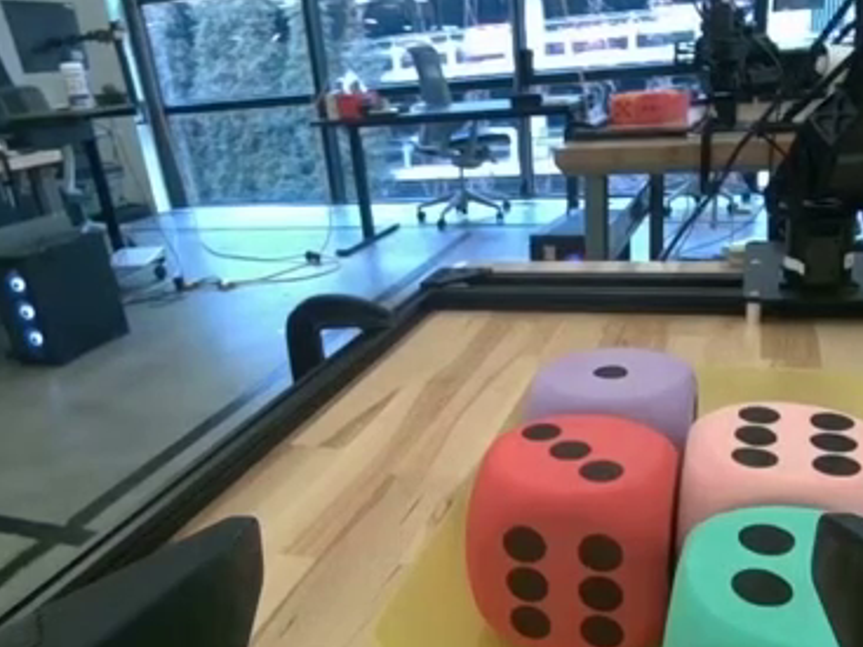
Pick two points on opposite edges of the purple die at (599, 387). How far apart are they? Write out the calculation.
Physical size ≈ 7.9 cm
Endpoints: (536, 376), (695, 405)
Size in pixels = √((695 - 536)² + (405 - 376)²) = 162 px
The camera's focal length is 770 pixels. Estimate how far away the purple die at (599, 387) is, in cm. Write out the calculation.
Depth = focal length × physical size / size in pixels = 770 × 7.9 / 162 = 37.5 cm
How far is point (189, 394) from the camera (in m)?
2.934
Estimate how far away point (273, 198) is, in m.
5.282
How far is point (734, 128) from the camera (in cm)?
180.4
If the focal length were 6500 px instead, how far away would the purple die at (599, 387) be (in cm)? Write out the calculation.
Depth = focal length × physical size / size in pixels = 6500 × 7.9 / 162 = 317.0 cm
